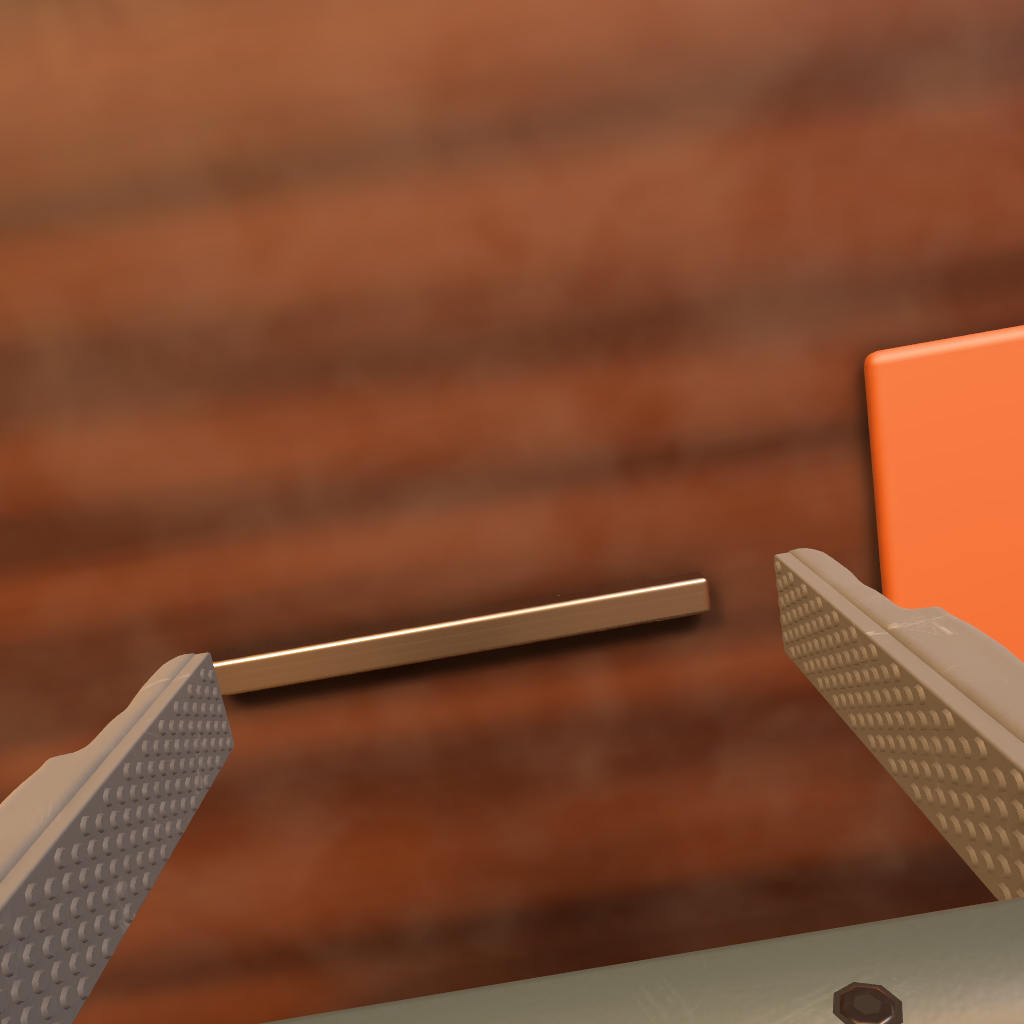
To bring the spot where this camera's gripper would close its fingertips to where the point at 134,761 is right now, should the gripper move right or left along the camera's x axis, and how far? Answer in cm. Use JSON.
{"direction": "left", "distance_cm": 6.4}

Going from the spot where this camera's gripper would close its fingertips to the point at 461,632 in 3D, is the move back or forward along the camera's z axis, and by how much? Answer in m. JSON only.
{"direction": "forward", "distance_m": 0.072}

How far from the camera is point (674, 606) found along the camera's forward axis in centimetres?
27.8

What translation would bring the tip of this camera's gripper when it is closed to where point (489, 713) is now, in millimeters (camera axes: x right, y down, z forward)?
(-5, 34, 89)

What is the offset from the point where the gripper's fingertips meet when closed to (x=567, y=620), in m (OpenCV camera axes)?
(0.020, 0.002, 0.072)

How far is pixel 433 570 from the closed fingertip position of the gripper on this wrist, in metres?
0.081

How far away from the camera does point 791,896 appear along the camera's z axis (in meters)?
0.313

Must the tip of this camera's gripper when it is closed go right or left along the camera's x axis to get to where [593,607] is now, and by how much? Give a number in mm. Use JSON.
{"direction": "right", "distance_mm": 28}

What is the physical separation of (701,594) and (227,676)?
149 millimetres

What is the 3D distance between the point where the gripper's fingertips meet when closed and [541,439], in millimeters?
88

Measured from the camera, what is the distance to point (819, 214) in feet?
0.858

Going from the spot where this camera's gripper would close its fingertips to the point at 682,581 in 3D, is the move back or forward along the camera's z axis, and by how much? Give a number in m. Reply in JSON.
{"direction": "forward", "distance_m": 0.072}

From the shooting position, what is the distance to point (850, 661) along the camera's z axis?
16.2 centimetres

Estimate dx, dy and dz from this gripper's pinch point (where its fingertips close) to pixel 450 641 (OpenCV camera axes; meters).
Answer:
(-0.016, 0.008, 0.073)

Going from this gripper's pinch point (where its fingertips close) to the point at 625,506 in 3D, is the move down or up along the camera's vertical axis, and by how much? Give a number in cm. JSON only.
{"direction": "up", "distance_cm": 3.4}

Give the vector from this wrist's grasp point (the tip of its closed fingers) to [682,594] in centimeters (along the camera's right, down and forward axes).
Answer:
(5.5, -0.6, 7.2)

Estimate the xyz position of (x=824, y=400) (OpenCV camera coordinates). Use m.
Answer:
(0.095, -0.034, 0.274)

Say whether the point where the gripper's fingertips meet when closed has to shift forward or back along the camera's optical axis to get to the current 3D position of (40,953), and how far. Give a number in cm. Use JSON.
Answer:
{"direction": "back", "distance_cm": 8.3}
